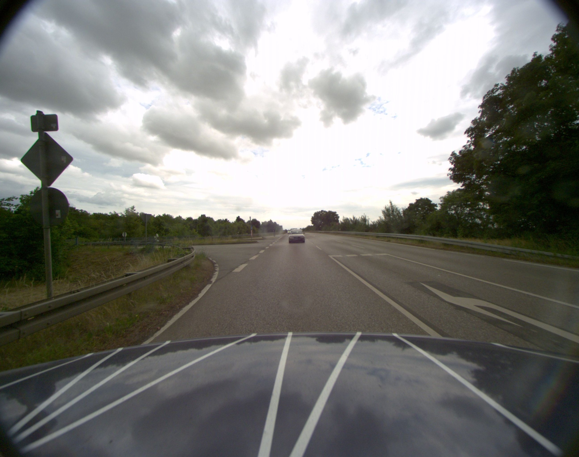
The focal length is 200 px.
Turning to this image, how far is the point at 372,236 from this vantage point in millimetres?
28037

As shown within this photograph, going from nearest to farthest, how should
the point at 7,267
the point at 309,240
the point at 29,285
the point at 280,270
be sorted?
the point at 280,270 < the point at 29,285 < the point at 7,267 < the point at 309,240

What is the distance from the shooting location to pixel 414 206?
5243 centimetres

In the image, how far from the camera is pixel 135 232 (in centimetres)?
3694

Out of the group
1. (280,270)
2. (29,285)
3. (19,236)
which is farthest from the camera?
(19,236)

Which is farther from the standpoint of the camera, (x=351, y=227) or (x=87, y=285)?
(x=351, y=227)

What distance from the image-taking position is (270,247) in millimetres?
17747

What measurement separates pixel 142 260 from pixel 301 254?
31.5ft

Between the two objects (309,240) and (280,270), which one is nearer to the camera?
(280,270)

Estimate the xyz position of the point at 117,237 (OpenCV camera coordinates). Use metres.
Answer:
(-31.33, 1.14, 36.83)

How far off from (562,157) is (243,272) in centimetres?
1623

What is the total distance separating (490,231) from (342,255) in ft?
128

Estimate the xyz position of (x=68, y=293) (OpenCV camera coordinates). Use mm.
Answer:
(-10365, 2940, 9467)

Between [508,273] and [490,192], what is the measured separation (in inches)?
272

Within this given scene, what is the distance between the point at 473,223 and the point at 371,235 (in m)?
26.5

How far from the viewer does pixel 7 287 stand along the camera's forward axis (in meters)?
10.3

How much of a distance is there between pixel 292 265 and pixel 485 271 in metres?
6.87

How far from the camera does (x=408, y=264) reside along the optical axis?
837 centimetres

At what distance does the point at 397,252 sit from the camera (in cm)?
1221

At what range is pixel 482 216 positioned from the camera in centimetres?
3578

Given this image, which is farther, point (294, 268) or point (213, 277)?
point (294, 268)

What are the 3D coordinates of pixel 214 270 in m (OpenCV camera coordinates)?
(-3.14, 1.63, 8.36)

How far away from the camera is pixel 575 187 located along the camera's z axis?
1050 centimetres
